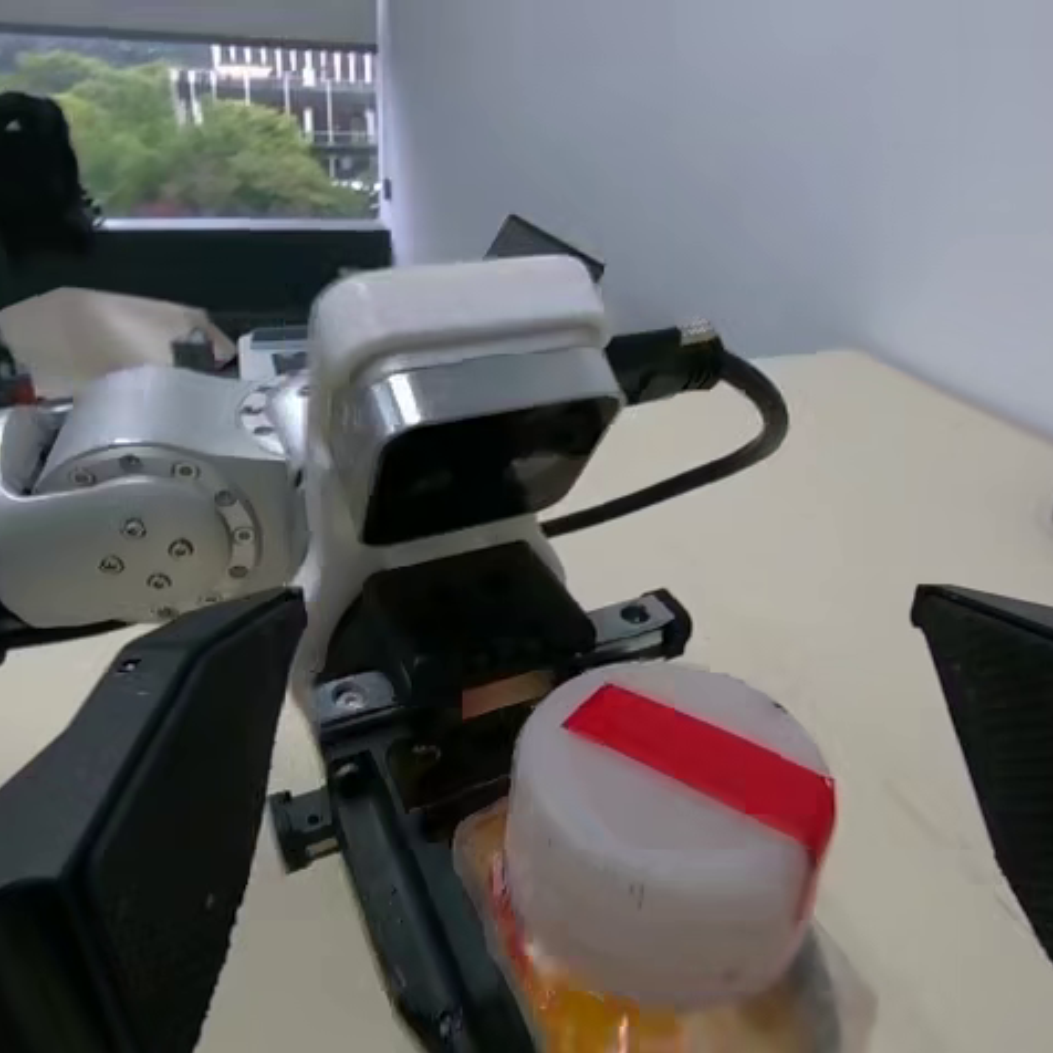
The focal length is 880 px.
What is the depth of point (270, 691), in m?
0.092
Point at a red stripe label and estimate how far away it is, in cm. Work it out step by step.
Pixel: (737, 773)
Edges: (592, 695), (832, 827)
Apparent size = √((832 - 592)² + (827 - 695)²) = 274 px
True size ≈ 3.2 cm
Depth = focal length · true size / apparent size = 880 · 3.2 / 274 = 10.3 cm
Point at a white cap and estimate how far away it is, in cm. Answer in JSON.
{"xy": [669, 894], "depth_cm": 9.3}
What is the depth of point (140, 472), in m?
0.204
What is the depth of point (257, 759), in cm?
8.7
